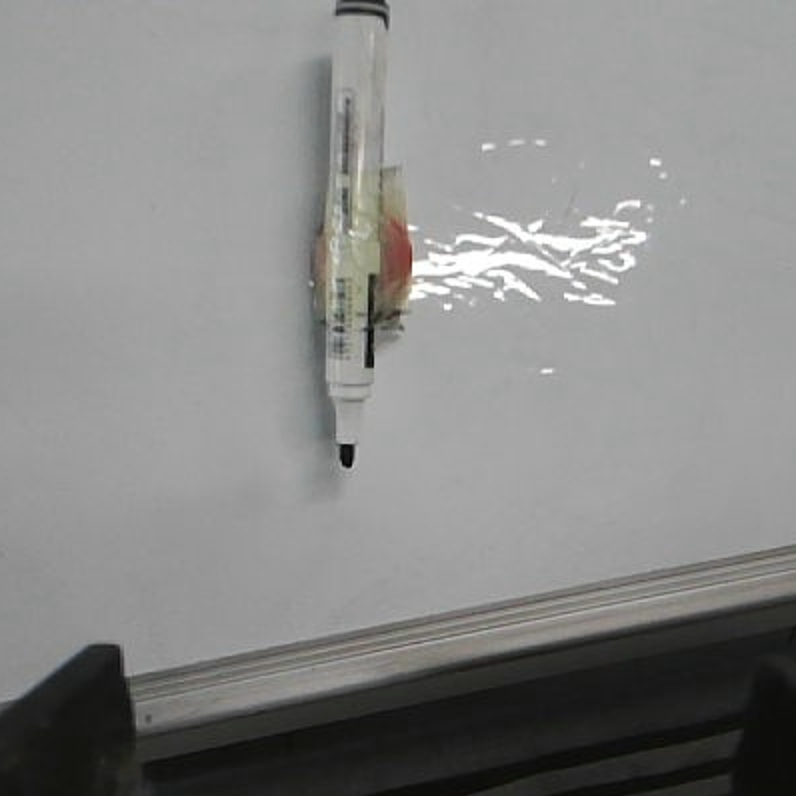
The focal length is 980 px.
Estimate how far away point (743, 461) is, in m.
0.338
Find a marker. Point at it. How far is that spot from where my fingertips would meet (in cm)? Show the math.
Where the fingertips would meet: pixel (437, 720), depth ≈ 11.6 cm
Marker: pixel (353, 205), depth ≈ 29.0 cm
Ahead = object depth - fingertip depth = 29.0 - 11.6 = 17.4 cm
Right of the fingertips ≈ -2.6 cm
Down from the fingertips ≈ -10.2 cm
Distance = √(ahead² + right² + down²) = √(17.4² + (-2.6)² + (-10.2)²) = 20.3 cm
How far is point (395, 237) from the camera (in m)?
0.298
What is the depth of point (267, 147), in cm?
30.1
